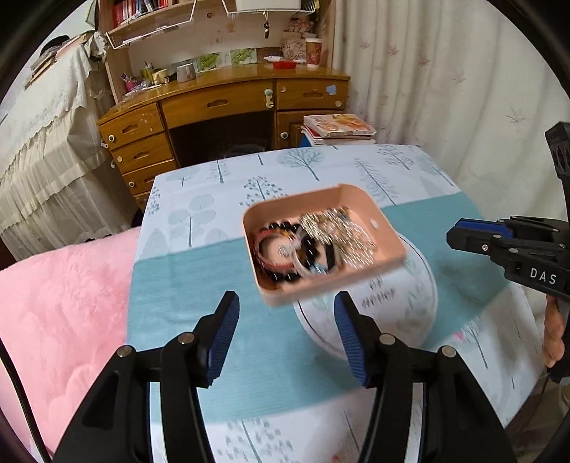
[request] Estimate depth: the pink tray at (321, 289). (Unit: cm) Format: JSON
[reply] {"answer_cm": 23.4}
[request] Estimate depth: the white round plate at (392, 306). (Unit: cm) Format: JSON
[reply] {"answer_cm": 23.9}
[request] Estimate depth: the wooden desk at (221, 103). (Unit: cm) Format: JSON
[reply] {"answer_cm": 76.7}
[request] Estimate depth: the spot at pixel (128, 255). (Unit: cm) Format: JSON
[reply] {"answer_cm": 43.0}
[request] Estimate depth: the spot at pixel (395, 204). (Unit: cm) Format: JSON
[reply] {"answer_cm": 34.4}
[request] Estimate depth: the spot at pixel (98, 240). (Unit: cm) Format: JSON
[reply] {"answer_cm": 48.1}
